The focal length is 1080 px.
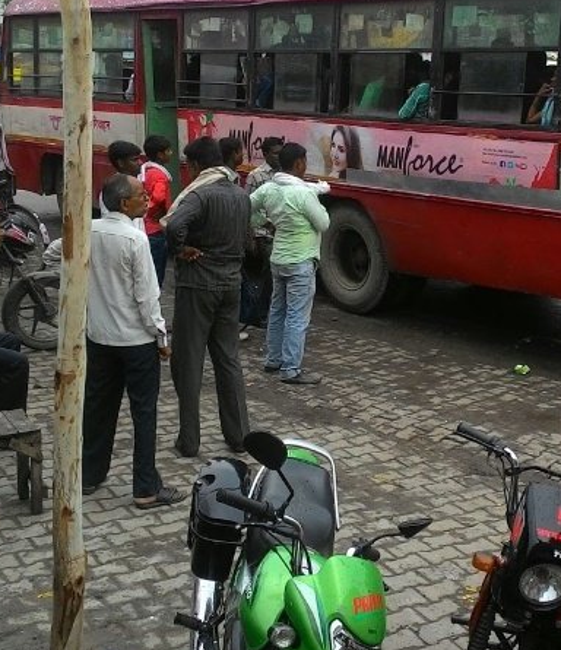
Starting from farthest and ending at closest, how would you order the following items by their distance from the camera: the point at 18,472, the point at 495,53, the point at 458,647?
the point at 495,53
the point at 18,472
the point at 458,647

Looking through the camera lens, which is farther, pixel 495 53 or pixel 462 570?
pixel 495 53

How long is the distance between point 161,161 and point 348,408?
120 inches

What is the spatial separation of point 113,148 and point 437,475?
2.48 m

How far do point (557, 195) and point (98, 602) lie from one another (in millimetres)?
4656

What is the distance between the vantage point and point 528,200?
25.9ft

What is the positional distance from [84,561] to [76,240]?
1.08 m

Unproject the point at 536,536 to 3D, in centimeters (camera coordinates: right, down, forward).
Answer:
(71, 59, 298)

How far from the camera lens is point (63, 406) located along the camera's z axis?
3690 millimetres

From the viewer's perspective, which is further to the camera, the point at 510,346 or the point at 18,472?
the point at 510,346

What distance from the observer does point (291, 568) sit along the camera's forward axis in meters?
2.80

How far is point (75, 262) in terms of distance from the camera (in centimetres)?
357

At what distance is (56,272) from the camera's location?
28.4 ft

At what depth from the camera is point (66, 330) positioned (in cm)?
363

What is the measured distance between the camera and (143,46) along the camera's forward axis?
39.1 ft

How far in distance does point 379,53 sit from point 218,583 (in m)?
6.67

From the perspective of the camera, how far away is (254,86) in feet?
34.5

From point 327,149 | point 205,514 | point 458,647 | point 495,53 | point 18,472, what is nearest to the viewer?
point 205,514

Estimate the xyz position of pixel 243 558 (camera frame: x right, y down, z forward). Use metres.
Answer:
(-0.10, 0.68, 3.20)

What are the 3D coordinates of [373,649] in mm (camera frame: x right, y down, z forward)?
(223, 773, 2612)

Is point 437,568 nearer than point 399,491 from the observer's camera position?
Yes

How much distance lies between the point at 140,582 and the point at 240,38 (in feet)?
23.4

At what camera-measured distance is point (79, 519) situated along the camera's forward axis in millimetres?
3712
